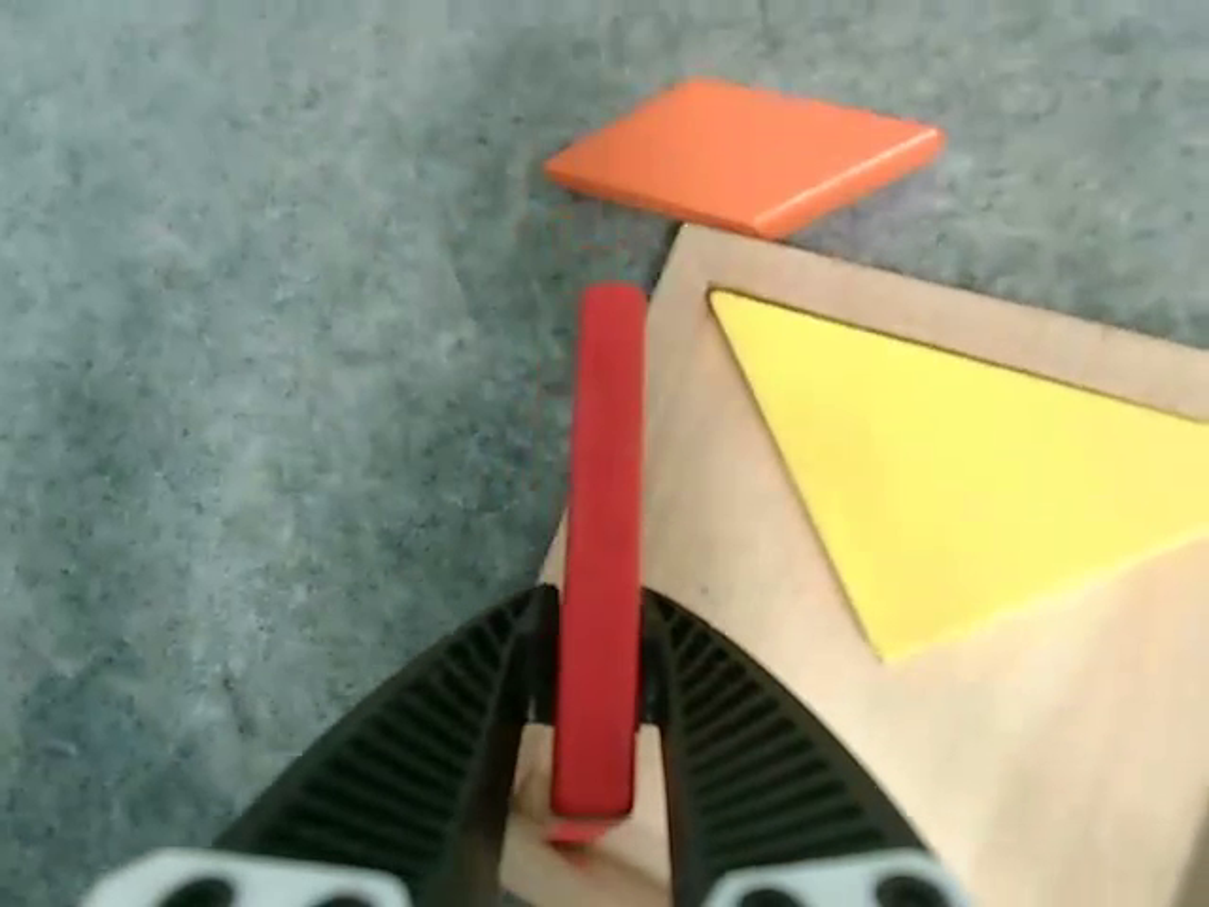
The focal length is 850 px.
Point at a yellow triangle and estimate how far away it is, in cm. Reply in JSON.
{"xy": [945, 475], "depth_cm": 13.3}
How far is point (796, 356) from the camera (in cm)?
14.5
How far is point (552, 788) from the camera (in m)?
0.10
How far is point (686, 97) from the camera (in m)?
0.16
